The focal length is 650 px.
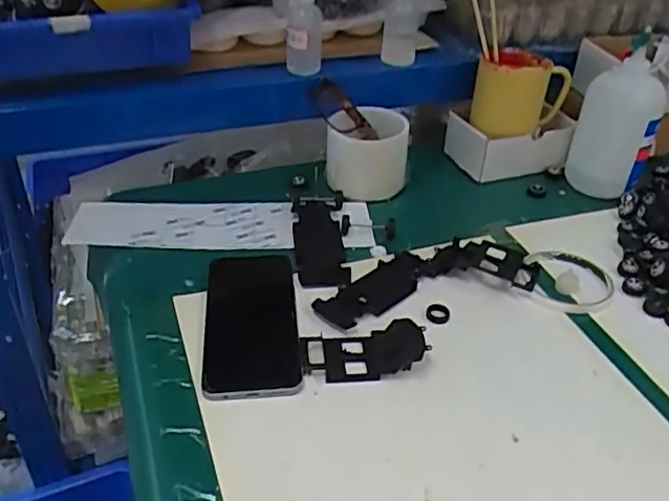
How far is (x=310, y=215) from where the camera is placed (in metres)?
0.671

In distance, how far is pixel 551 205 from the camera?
0.709 metres

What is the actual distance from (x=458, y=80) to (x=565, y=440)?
0.523 m

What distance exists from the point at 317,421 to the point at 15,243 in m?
0.731

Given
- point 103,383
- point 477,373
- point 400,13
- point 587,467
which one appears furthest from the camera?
point 103,383

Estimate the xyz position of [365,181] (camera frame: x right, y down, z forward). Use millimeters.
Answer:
(34, -75, 707)

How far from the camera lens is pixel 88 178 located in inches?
43.01

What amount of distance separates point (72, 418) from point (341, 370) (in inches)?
23.12

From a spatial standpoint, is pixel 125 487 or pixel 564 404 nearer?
pixel 564 404

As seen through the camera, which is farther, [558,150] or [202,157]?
[202,157]

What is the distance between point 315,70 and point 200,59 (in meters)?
0.163

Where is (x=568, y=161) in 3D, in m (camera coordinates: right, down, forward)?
(0.268, -0.101, 0.740)

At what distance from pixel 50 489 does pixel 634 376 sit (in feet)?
2.588

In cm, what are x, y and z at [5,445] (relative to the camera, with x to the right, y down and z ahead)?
(-55.7, 33.1, 109.6)

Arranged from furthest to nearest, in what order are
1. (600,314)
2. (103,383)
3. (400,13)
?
(103,383) > (400,13) > (600,314)

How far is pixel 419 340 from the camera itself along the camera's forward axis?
0.504 m

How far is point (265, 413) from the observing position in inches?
18.52

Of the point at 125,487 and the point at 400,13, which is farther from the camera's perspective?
the point at 125,487

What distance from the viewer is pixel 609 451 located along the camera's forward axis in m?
0.450

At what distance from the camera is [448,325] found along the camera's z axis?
536 mm

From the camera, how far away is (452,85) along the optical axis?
33.47 inches

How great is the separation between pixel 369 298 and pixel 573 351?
172 millimetres

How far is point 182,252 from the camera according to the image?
0.619 metres
